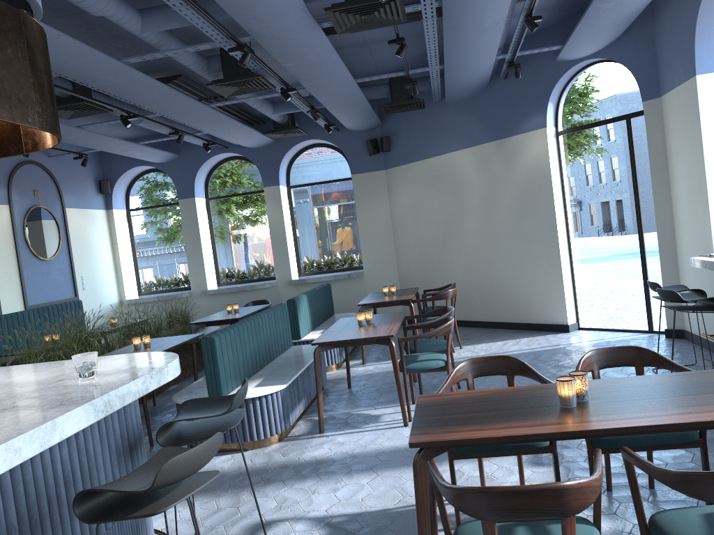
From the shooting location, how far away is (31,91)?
2.62 m

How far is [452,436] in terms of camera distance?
2404mm

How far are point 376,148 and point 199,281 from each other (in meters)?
4.00

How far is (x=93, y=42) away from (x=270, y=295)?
18.5ft

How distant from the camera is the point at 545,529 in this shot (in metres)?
2.14

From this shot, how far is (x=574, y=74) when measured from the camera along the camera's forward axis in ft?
25.4

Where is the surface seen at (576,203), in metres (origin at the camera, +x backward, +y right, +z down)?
(-8.00, 2.84, -0.82)

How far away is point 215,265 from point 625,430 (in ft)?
33.3

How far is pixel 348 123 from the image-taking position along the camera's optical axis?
9.84 meters

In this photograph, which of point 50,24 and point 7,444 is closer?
point 7,444

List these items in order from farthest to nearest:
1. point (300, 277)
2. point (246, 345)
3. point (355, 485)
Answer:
point (300, 277) → point (246, 345) → point (355, 485)

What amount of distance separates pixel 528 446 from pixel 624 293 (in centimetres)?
518

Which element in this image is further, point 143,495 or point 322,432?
point 322,432

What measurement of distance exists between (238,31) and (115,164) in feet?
19.0

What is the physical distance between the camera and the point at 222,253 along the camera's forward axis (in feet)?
38.3

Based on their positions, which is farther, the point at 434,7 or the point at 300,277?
the point at 300,277

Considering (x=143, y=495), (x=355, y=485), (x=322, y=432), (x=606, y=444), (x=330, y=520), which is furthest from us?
(x=322, y=432)

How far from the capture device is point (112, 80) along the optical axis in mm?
5983

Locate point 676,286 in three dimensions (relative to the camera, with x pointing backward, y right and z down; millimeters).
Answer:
(-5688, 2941, 176)

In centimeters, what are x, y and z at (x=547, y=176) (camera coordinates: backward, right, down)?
(-805, 247, -118)

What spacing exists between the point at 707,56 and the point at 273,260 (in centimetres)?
733

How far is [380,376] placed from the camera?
6939 millimetres

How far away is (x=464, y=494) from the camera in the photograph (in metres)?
1.89
